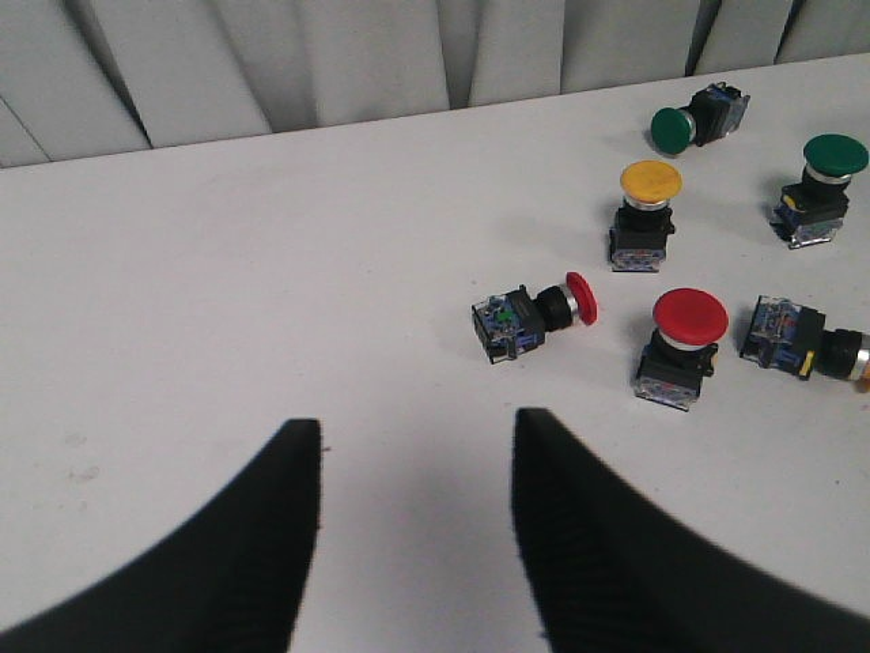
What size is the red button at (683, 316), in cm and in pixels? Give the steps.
Actual size ≈ 3.7 cm
Endpoints: (654, 316), (726, 316)
Apparent size = 726 - 654 = 72 px
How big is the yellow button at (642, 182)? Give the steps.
Actual size ≈ 3.7 cm
Endpoints: (620, 182), (681, 182)
Apparent size = 681 - 620 = 61 px
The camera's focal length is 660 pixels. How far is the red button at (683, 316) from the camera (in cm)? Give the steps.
Depth = focal length · actual size / apparent size = 660 · 3.7 / 72 = 33.9 cm
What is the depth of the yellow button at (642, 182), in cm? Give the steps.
Depth = focal length · actual size / apparent size = 660 · 3.7 / 61 = 40.0 cm
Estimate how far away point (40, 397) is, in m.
0.452
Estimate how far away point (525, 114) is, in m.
0.599
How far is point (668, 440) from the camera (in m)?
0.393
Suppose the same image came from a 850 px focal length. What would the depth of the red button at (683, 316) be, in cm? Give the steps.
Depth = focal length · actual size / apparent size = 850 · 3.7 / 72 = 43.7 cm
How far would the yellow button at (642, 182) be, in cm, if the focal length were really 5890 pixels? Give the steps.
Depth = focal length · actual size / apparent size = 5890 · 3.7 / 61 = 357.3 cm
